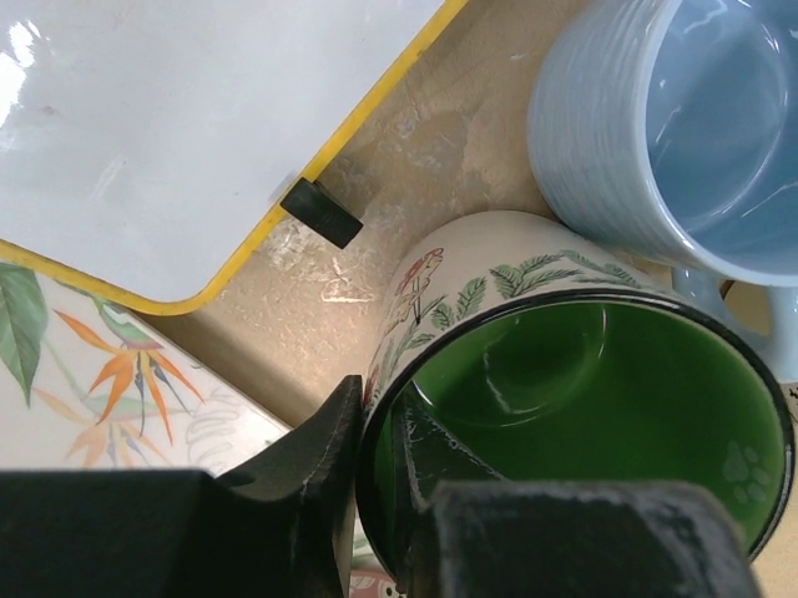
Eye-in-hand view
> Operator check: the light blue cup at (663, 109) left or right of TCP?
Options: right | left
right
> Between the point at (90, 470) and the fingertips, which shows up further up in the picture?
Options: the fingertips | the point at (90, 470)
the fingertips
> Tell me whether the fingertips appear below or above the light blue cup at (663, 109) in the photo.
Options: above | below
below
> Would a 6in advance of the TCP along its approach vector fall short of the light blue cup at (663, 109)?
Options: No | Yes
No
